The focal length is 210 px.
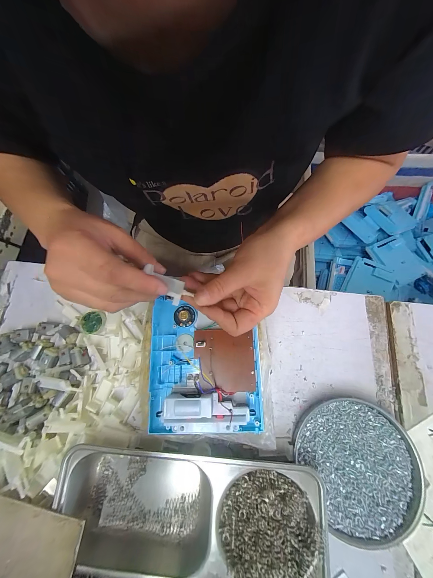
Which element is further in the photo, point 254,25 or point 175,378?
point 175,378

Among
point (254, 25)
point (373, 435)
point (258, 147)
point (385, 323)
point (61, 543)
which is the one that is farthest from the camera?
point (385, 323)

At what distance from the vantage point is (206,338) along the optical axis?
10.40 inches

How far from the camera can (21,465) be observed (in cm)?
23.7

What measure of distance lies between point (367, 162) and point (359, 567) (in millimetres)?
470

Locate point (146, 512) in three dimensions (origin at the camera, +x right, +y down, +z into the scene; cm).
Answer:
(-8.3, 26.4, 24.7)

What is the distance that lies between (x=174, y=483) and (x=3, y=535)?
174mm

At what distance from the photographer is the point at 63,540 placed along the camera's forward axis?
0.207 m

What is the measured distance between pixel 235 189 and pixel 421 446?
0.371 m

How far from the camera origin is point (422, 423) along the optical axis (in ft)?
0.848

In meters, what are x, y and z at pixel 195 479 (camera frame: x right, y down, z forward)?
(-0.025, 0.228, 0.250)

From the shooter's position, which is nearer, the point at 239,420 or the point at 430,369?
the point at 239,420

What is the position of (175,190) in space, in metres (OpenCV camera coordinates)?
(-0.041, -0.098, 0.207)

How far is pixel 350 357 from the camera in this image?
0.954ft

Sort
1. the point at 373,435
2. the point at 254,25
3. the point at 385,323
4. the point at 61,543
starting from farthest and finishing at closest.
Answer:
the point at 385,323 → the point at 373,435 → the point at 61,543 → the point at 254,25

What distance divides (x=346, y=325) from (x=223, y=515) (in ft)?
0.898

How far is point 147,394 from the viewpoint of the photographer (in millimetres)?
251

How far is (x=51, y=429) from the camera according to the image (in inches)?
9.79

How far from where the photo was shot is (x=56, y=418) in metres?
0.252

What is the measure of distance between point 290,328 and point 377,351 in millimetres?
122

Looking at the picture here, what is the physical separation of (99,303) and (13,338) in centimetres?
23.1

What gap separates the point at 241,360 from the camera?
0.853ft

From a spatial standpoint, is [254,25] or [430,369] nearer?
[254,25]
